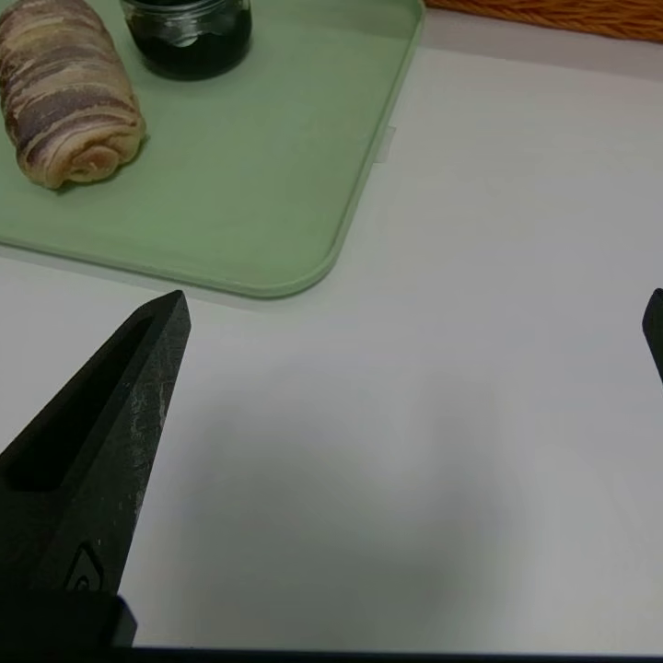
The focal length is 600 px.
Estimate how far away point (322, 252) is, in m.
0.30
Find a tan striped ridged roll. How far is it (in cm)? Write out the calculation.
Location: (69, 99)
Endpoints: (2, 109), (123, 68)
Span in pixels = sqrt((123 - 2)^2 + (109 - 68)^2) = 128 px
Real span: about 6.6 cm
Distance from the camera = focal length * real span / span in pixels = 600 * 6.6 / 128 = 30.9 cm
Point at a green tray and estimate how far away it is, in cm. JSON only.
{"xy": [221, 215], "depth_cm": 31.1}
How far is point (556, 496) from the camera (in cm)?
23.3
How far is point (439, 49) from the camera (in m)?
0.39
